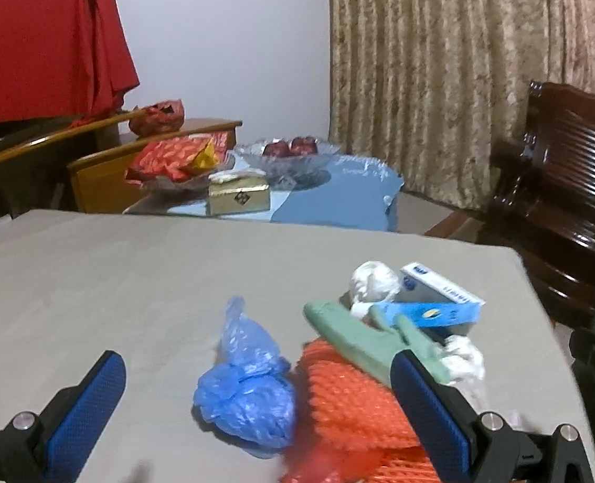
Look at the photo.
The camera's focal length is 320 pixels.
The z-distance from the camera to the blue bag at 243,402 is 22.3 cm.
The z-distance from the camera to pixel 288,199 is 70.9 cm.
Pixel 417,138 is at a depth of 212.7 cm.
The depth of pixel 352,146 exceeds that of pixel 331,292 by 211.8 cm.
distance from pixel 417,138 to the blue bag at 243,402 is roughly 227.9 cm
